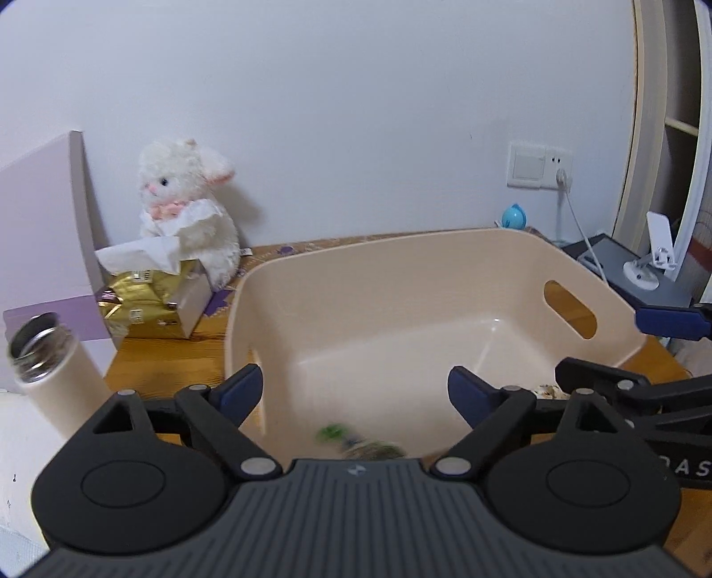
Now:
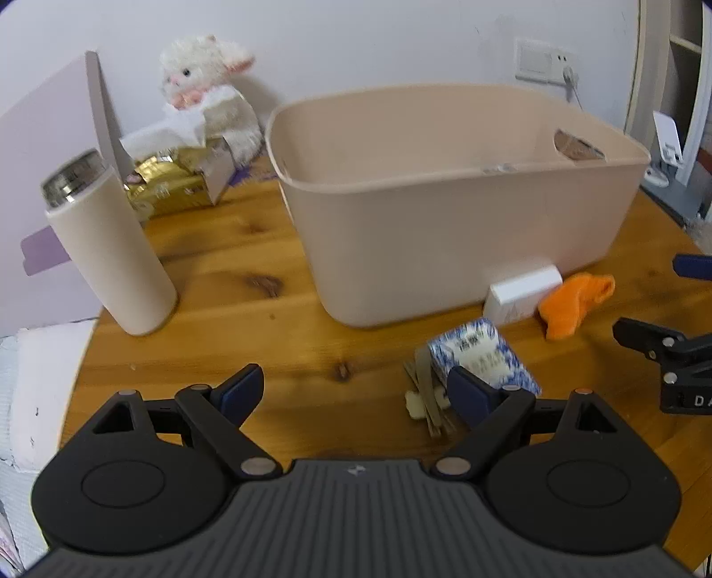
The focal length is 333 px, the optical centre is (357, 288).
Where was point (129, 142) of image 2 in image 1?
[105, 256]
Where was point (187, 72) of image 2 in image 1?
[165, 182]
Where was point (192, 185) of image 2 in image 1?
[165, 317]
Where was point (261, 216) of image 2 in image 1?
hidden
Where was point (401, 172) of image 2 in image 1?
[378, 328]
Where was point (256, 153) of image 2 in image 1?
[235, 274]
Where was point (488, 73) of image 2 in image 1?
[479, 183]
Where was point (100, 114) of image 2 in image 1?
[82, 204]
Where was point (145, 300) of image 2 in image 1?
hidden
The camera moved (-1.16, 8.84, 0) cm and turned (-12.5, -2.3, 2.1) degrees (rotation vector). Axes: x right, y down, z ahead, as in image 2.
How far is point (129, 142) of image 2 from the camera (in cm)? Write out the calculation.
In image 1: (105, 256)
Lens distortion: too large to triangulate
Estimated depth ≈ 32.1 cm
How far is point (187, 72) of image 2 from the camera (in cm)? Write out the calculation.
In image 1: (165, 182)
Lens distortion: too large to triangulate
Estimated depth ≈ 33.9 cm
